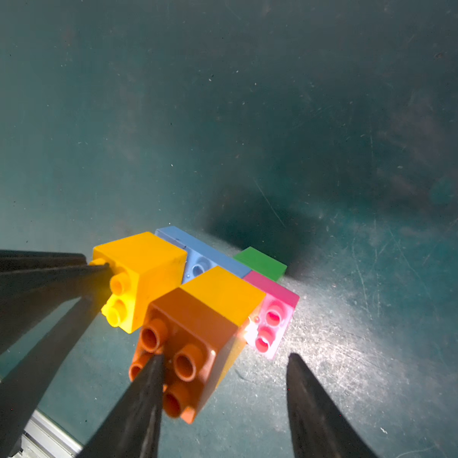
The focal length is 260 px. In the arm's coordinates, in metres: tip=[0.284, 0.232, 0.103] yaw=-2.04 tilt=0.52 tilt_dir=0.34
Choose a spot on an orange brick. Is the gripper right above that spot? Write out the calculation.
Orange brick: pixel (191, 329)
Going straight down, the gripper lands at: (218, 372)
Offset right in the image ≈ -0.005 m
Offset up in the image ≈ 0.019 m
Image right, in the arm's axes = (cos(yaw), sin(yaw)) = (cos(-2.04), sin(-2.04)) = (-0.452, -0.892)
Image up, in the arm's axes = (-sin(yaw), cos(yaw)) = (0.892, -0.452)
Move = offset right × image right + offset up × image up = -0.005 × (-0.452, -0.892) + 0.019 × (0.892, -0.452) = (0.019, -0.004) m
Goal = tip + move = (0.284, 0.232) + (0.019, -0.004) = (0.303, 0.228) m
Length of the move = √(0.019² + (-0.004)²) = 0.019 m
Lined up (within 0.02 m)? 0.019 < 0.02, so yes
